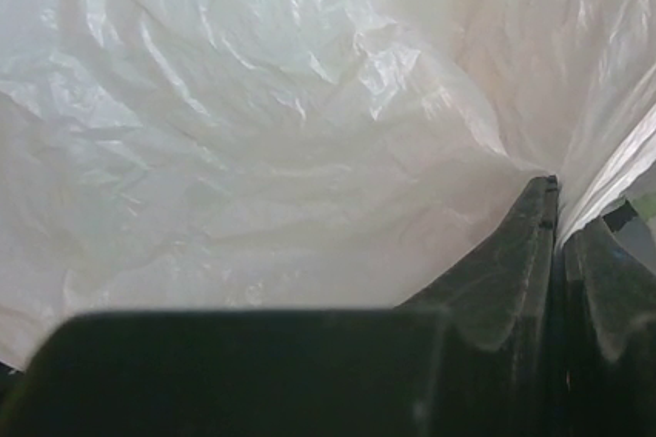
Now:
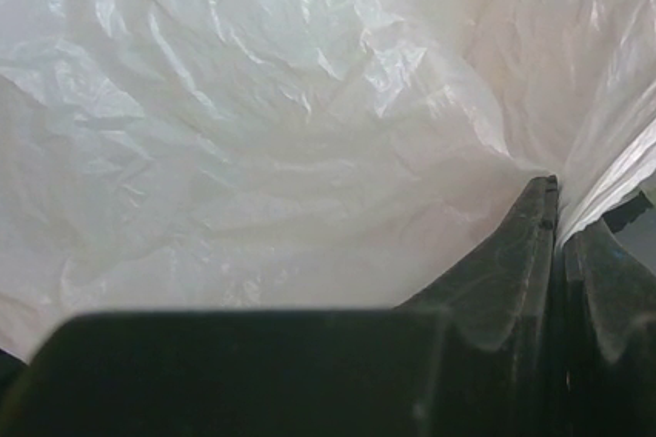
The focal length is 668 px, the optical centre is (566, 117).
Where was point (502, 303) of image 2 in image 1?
on the gripper
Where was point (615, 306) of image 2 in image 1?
on the gripper
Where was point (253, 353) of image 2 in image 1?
on the gripper
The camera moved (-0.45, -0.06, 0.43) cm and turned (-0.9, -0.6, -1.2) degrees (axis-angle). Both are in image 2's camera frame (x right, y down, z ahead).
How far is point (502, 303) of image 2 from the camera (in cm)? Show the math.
In image 1: it moves with the camera, so can't triangulate
Depth ≈ 8.0 cm
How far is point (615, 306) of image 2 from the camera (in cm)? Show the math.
In image 1: it moves with the camera, so can't triangulate
Depth ≈ 7.8 cm
